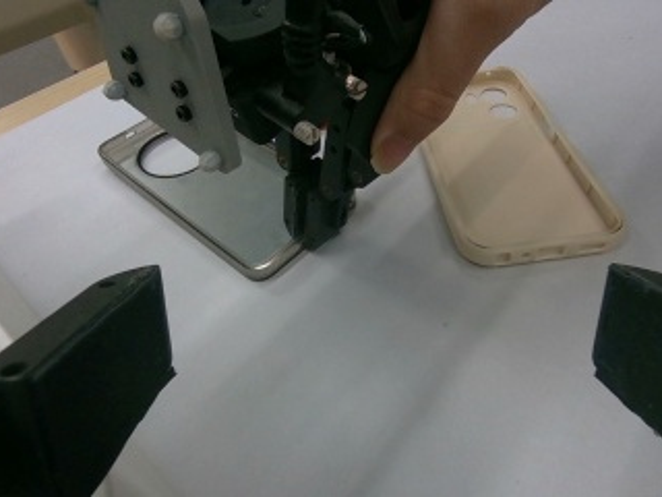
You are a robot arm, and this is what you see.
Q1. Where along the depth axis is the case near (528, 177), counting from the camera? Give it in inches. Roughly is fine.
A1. About 10 inches.

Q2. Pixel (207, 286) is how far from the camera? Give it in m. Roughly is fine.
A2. It's 0.23 metres away.

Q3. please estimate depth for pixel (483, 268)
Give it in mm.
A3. Depth: 222 millimetres.

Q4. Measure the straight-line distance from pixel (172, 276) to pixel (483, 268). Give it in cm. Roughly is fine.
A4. I'd say 16 centimetres.

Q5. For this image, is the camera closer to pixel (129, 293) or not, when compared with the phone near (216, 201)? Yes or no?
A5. Yes.

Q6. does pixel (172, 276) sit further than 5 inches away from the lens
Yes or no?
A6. Yes.

